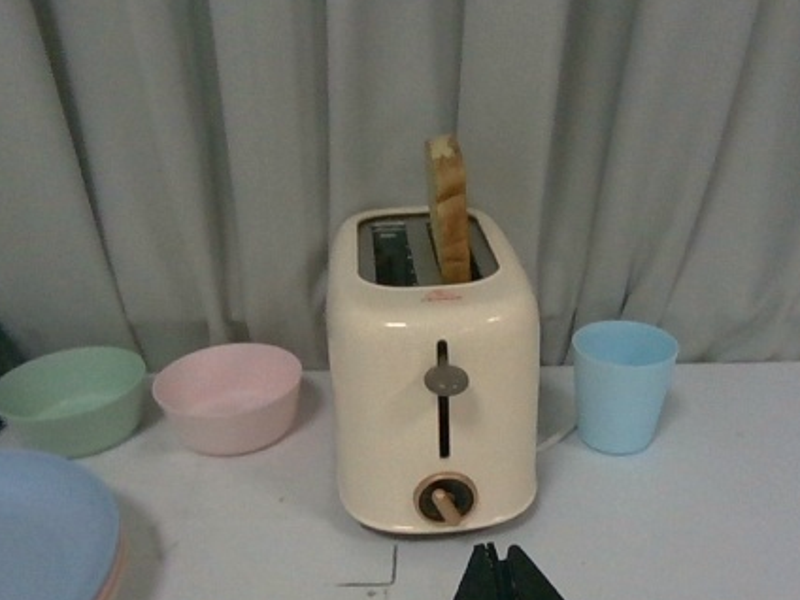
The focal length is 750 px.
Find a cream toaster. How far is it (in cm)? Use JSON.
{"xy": [433, 395], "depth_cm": 42.8}
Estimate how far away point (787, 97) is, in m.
0.552
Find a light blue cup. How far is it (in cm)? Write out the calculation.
Pixel: (625, 387)
Opposite edges: (625, 321), (625, 455)
Span in the image = 455 - 321 = 134 px
Actual span ~ 10.5 cm
Depth = focal length * actual span / span in the image = 750 * 10.5 / 134 = 58.8 cm
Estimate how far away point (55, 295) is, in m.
0.639
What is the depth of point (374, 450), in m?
0.451
